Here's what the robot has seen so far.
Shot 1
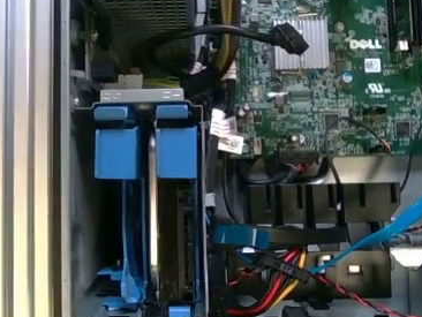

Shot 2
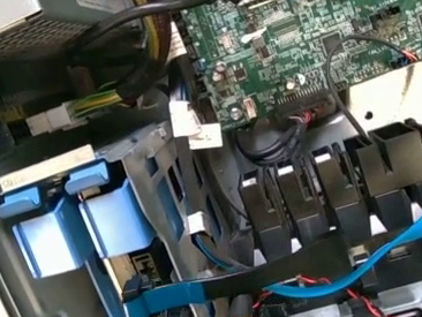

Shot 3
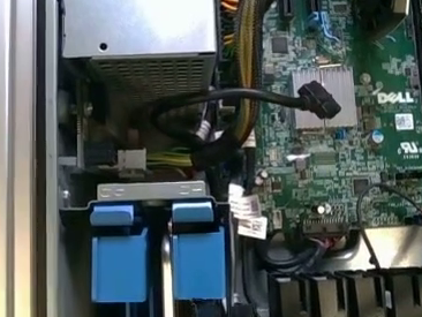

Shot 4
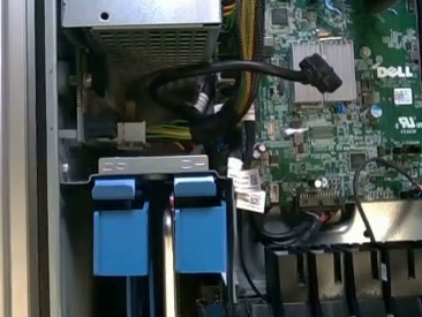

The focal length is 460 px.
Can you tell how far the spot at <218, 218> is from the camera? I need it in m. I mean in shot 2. 0.269
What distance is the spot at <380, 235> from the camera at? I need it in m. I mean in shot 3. 0.346
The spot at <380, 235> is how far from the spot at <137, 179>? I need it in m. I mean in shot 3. 0.196
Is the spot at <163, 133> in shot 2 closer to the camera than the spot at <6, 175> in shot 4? yes
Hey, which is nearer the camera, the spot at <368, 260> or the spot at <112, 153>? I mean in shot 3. spot at <112, 153>
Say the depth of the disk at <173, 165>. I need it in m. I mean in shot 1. 0.240
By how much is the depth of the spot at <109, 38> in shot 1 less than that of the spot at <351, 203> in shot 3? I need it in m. 0.056
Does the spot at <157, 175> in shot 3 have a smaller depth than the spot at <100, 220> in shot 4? no
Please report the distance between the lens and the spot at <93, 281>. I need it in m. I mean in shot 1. 0.280
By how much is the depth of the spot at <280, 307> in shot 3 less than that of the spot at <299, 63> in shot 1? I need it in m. 0.127
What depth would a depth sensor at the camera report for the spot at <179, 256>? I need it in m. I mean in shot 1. 0.243
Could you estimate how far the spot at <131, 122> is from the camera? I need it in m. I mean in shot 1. 0.247
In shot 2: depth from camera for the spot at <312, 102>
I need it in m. 0.297
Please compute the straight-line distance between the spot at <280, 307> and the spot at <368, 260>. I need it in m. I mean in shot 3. 0.124
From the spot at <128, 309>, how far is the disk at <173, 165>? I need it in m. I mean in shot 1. 0.090
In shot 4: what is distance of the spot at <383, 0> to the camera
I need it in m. 0.291
